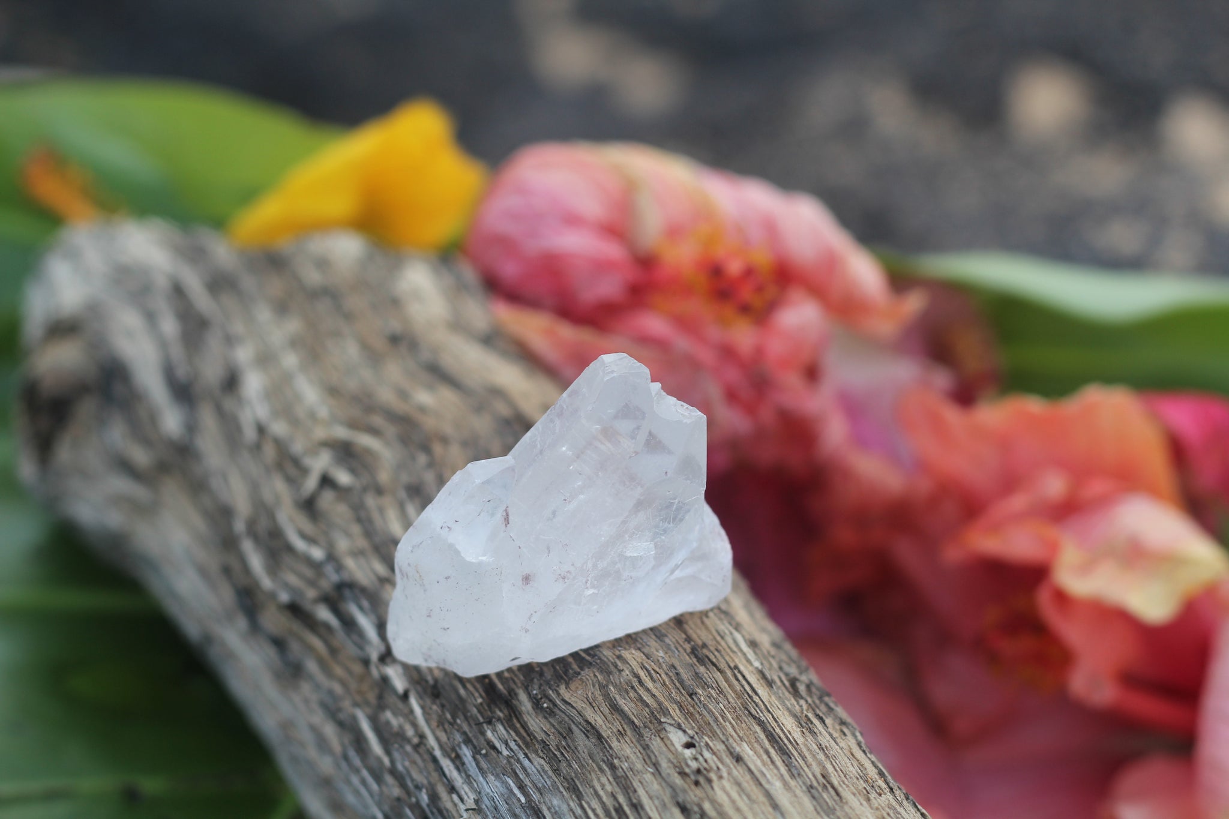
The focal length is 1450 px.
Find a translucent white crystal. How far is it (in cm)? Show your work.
Position in the image: (566, 533)
Endpoints: (393, 651), (706, 435)
Size in the image = sqrt((706 - 393)**2 + (651 - 435)**2) = 380 px
Physical size ~ 3.5 cm
Distance from the camera = focal length * physical size / size in the image = 1450 * 3.5 / 380 = 13.4 cm
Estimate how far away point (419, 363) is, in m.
0.176
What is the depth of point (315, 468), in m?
0.163
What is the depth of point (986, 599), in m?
0.185
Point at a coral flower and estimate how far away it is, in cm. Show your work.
Position in the image: (697, 295)
Endpoints: (487, 195), (911, 383)
Size in the image = sqrt((911 - 487)**2 + (383 - 195)**2) = 464 px
Physical size ~ 6.0 cm
Distance from the camera = focal length * physical size / size in the image = 1450 * 6.0 / 464 = 18.8 cm
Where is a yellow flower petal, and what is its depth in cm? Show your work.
Position in the image: (375, 186)
Endpoints: (230, 225), (480, 164)
Size in the image = sqrt((480 - 230)**2 + (225 - 164)**2) = 257 px
Physical size ~ 4.0 cm
Distance from the camera = focal length * physical size / size in the image = 1450 * 4.0 / 257 = 22.6 cm
